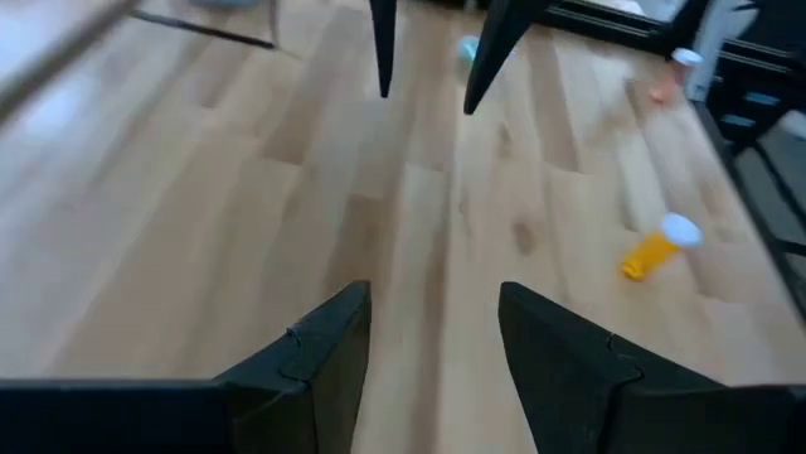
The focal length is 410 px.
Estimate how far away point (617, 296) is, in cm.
32.5
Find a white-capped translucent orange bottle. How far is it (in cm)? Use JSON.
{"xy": [678, 237], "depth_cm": 29.6}
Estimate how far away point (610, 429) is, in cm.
6.2
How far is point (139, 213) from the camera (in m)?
0.29
